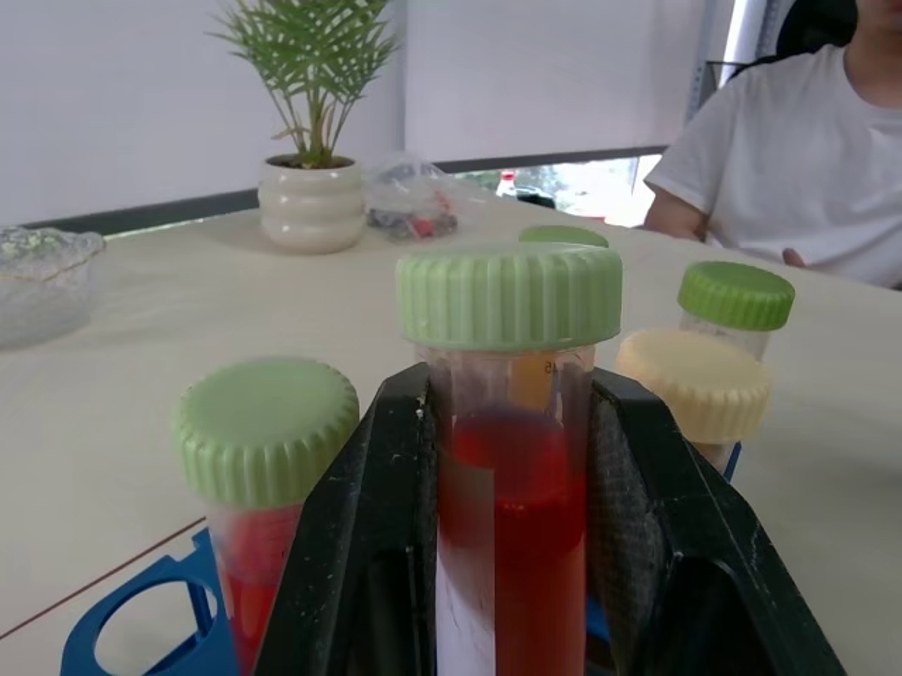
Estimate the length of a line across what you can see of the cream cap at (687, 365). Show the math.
Real size ≈ 3.4 cm
Edges: (650, 329), (753, 430)
Apparent size = √((753 − 650)² + (430 − 329)²) = 144 px
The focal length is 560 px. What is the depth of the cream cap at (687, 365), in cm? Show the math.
Depth = focal length × real size ÷ apparent size = 560 × 3.4 ÷ 144 = 13.2 cm
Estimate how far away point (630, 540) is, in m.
0.067
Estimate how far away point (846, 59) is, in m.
0.783
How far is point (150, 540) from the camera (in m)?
0.218
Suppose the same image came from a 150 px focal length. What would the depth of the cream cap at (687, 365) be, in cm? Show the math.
Depth = focal length × real size ÷ apparent size = 150 × 3.4 ÷ 144 = 3.5 cm
